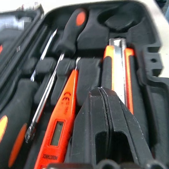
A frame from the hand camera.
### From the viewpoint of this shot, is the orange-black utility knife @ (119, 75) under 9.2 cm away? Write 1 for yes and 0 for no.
0

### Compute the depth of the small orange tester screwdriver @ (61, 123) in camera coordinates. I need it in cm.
Around 10.1 cm

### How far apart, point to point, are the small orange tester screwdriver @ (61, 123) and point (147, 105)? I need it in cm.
Around 6.3 cm

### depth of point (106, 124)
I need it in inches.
Around 2.3 in

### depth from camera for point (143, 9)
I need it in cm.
Around 16.8 cm

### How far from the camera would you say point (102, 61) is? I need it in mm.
Around 138 mm

